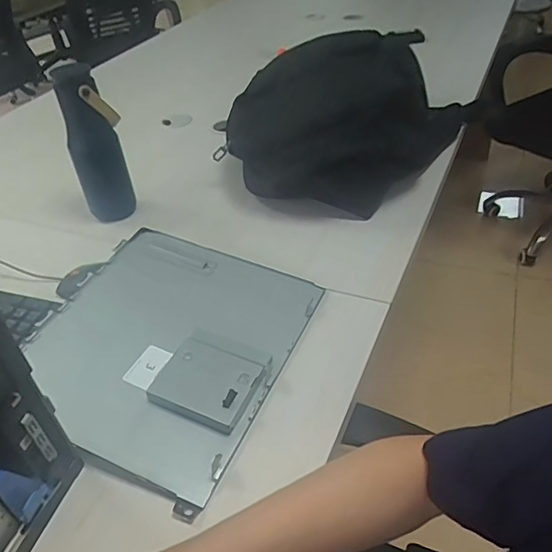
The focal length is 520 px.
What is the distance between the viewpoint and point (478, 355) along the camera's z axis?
1.525 m

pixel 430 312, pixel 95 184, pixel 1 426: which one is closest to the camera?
pixel 1 426

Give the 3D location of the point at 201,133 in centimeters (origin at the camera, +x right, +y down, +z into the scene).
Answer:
(-15.1, -28.8, 104.9)

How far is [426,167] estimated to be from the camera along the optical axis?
830 millimetres

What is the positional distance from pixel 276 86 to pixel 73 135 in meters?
0.326

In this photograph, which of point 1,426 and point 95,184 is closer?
point 1,426

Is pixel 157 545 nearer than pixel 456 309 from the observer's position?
Yes

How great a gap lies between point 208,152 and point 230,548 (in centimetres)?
81.1

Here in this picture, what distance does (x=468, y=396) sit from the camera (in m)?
1.455

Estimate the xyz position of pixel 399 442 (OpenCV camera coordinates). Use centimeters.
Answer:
(10.2, 13.8, 43.0)

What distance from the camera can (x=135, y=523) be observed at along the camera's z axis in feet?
1.481

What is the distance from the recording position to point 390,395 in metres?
1.440

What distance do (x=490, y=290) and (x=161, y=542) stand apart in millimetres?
1555

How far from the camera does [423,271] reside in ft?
5.864

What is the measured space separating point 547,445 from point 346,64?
65.5cm

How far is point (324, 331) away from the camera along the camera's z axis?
0.593 m

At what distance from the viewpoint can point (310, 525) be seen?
365 mm

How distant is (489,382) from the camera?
1.485 metres

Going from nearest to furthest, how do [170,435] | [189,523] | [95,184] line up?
1. [189,523]
2. [170,435]
3. [95,184]

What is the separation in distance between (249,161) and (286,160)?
0.061 metres

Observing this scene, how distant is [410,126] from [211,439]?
0.560 metres

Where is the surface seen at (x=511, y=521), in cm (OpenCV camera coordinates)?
(15.7, 16.4, 34.7)

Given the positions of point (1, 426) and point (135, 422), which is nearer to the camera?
point (1, 426)
